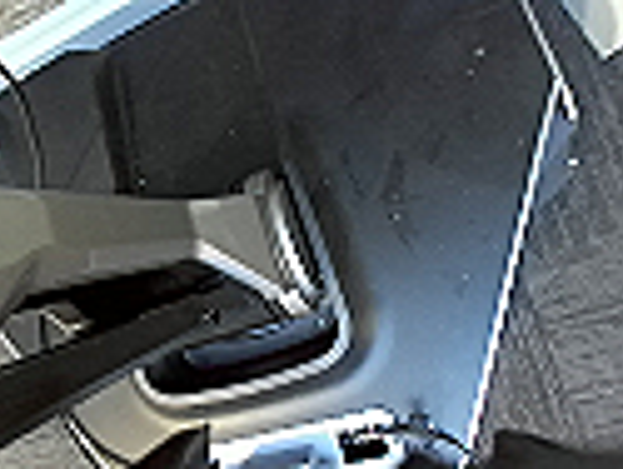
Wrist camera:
In terms of depth, which comes first from the camera: the spot at pixel (291, 261) or the spot at pixel (62, 266)? Answer: spot at pixel (62, 266)
What depth does the camera see the spot at pixel (92, 222) at in centimeters? Answer: 16.6
Find how much deeper the spot at pixel (580, 421) is than the spot at pixel (32, 241) in this image. Give it in centimeters. Answer: 52.0
I'd like the distance from the camera to the spot at pixel (132, 436). Give it in centimeters. Answer: 43.4
Determine whether the spot at pixel (236, 271) is positioned at a distance of less than 60cm from the camera. Answer: Yes
Give an estimate of the distance between the spot at pixel (580, 421) and the spot at pixel (32, 241). Give it in centimeters. Answer: 75.3
